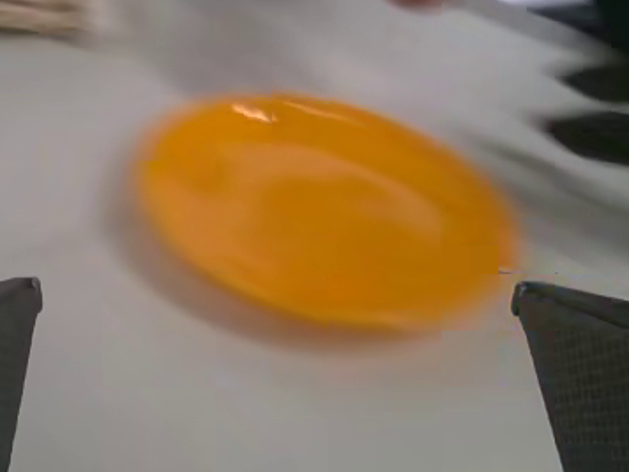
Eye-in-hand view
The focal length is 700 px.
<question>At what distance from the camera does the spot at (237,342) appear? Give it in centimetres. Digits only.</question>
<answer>28.5</answer>
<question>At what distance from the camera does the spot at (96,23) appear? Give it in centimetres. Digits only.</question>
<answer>45.3</answer>
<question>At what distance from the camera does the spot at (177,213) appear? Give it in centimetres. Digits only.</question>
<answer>32.7</answer>
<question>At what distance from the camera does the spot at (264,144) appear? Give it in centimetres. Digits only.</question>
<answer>40.9</answer>
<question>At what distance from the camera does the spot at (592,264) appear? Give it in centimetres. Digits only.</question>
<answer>39.5</answer>
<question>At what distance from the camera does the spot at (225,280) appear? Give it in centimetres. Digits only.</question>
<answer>29.6</answer>
